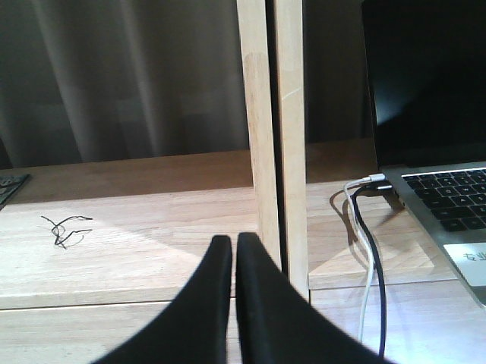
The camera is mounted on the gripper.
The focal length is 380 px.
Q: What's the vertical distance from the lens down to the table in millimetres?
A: It's 240 mm up.
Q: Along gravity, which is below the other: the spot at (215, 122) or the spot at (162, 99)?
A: It's the spot at (215, 122).
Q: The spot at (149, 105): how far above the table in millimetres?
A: Its height is 69 mm.
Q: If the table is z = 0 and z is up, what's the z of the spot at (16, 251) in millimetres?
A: Its height is 0 mm.
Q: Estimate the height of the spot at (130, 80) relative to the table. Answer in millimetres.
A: Its height is 114 mm.
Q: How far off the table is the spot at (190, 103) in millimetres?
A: It's 64 mm up.
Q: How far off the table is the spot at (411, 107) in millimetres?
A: Its height is 80 mm.
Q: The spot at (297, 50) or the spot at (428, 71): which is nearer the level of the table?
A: The spot at (428, 71) is lower.
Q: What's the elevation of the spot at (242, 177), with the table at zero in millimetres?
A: It's 0 mm up.
